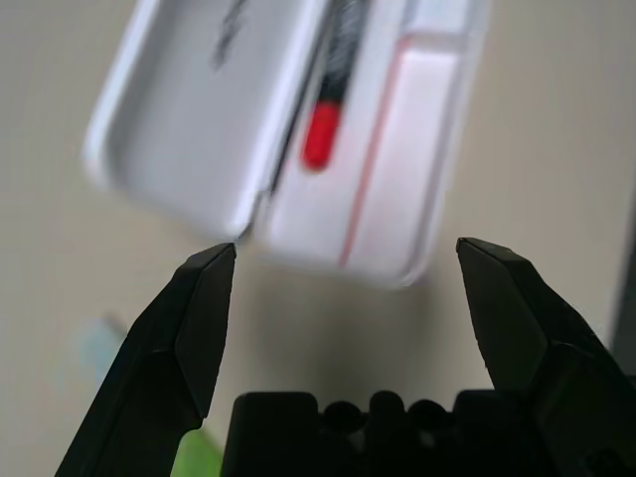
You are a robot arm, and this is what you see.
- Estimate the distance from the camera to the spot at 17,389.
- The depth of the spot at 17,389 is 21.2 centimetres.
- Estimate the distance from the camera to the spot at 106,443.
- The depth of the spot at 106,443 is 6.2 centimetres.
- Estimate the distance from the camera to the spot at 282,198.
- The depth of the spot at 282,198 is 20.7 centimetres.
